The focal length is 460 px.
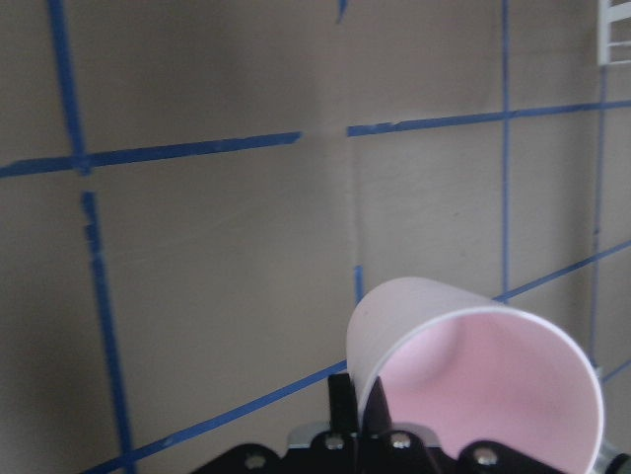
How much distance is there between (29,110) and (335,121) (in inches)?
10.03

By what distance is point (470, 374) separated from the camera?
0.690 ft

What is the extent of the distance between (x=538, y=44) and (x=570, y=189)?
0.218m

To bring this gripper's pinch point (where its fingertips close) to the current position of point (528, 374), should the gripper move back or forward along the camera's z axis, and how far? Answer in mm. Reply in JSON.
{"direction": "forward", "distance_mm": 19}

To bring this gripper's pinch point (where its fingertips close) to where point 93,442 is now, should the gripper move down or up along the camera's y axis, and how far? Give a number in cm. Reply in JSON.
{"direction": "down", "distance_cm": 10.1}

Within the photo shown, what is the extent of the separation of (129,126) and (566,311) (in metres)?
0.686

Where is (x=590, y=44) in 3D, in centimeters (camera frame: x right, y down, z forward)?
(40.1, -28.6, 67.1)

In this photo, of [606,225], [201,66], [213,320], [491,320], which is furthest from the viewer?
[606,225]

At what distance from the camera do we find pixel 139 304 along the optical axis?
0.364m

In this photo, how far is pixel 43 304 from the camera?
0.327 metres

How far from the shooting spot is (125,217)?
351 mm

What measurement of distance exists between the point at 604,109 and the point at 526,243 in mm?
272

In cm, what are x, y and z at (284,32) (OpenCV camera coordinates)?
(-3.0, -18.3, 40.6)

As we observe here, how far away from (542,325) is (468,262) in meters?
0.443

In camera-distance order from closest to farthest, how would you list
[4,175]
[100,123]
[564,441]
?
[564,441] < [4,175] < [100,123]

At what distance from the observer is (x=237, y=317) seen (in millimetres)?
411

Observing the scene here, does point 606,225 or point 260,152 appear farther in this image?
point 606,225

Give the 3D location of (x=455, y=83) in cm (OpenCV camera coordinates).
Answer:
(15.9, -18.0, 52.9)

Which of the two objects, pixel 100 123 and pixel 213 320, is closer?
pixel 100 123

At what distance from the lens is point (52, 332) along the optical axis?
1.089 feet

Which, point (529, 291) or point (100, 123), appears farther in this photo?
point (529, 291)

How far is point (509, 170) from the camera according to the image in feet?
1.975

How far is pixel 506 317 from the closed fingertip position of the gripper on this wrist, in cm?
6.9

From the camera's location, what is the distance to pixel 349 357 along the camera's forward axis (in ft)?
0.598

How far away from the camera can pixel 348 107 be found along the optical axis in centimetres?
45.2

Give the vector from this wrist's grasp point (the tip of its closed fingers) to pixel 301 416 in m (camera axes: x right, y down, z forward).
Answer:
(-0.030, 0.122, 0.303)

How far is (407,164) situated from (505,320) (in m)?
0.344
